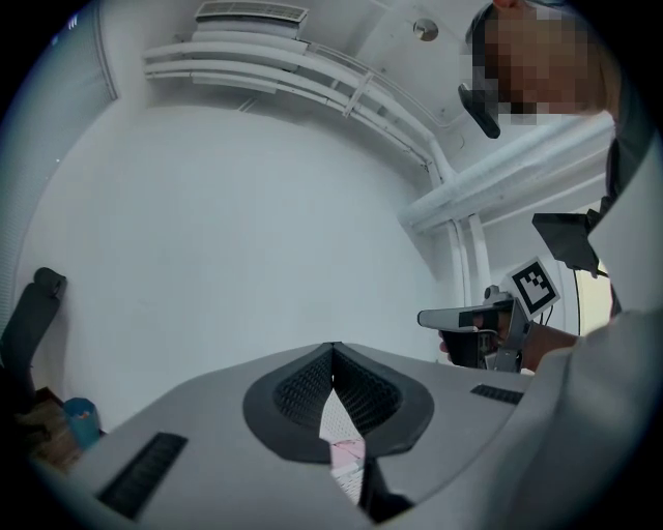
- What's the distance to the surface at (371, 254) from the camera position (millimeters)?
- Estimated at 1038 mm.
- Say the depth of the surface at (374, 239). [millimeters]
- About 1080 mm from the camera.
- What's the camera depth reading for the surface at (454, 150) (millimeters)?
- Around 1100 mm.
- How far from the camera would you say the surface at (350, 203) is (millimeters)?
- Somewhere near 1062 mm.
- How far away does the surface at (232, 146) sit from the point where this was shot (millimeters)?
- The camera is 786 mm from the surface at (232, 146).
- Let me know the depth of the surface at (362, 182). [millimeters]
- Somewhere near 1168 mm.
